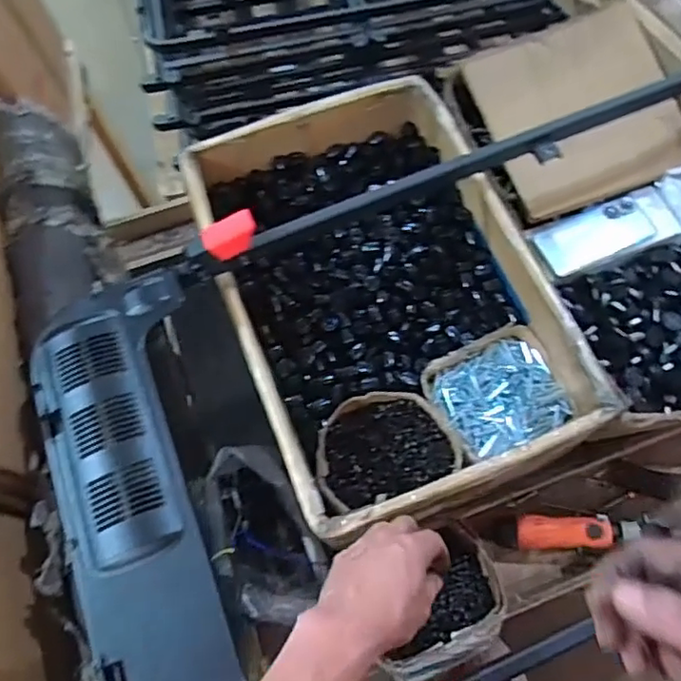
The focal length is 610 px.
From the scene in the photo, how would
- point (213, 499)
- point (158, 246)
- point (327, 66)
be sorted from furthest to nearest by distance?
point (327, 66) > point (158, 246) > point (213, 499)

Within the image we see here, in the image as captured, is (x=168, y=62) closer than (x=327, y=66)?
Yes

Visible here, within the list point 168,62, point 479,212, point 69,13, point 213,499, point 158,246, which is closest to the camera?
point 213,499

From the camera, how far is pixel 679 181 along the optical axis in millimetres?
819

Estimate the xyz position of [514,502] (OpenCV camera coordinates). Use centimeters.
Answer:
(23.1, 21.5, 80.8)

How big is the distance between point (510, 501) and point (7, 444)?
597mm

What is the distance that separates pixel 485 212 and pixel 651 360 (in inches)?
11.53

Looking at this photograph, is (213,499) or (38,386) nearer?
(38,386)

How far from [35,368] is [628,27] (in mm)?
893

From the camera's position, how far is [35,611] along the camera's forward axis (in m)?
0.659

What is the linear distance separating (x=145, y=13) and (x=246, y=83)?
0.304 m

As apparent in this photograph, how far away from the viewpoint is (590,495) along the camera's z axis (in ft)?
2.666

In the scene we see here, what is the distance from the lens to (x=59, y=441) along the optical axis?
59.7cm

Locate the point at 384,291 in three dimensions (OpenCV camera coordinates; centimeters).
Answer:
(6.1, -6.7, 82.9)

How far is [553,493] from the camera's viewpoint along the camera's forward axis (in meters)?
0.824

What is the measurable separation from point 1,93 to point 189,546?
0.669 m

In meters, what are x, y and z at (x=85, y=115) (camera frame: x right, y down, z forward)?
(-0.482, -0.425, 1.165)

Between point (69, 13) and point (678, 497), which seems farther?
point (69, 13)

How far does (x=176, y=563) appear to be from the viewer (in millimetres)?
550

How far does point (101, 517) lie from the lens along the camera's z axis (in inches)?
22.24

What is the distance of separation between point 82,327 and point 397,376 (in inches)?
14.72

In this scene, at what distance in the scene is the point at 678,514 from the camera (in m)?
0.806

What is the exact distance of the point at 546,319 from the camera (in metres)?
0.715
